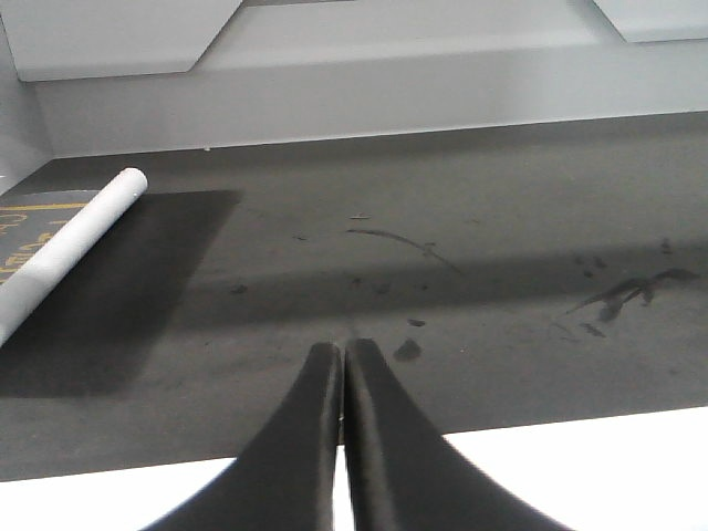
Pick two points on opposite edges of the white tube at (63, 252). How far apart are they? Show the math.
Real span ≈ 3.1 cm
Edge pixels: (50, 240), (75, 263)
Span in the image = √((75 - 50)² + (263 - 240)²) = 34 px
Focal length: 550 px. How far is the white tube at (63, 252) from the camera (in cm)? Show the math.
Depth = focal length · real span / span in the image = 550 · 3.1 / 34 = 50.1 cm
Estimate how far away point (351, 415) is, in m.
0.098
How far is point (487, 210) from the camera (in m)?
0.630
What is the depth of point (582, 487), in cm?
26.0
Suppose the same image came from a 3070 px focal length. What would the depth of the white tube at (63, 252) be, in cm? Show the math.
Depth = focal length · real span / span in the image = 3070 · 3.1 / 34 = 279.9 cm
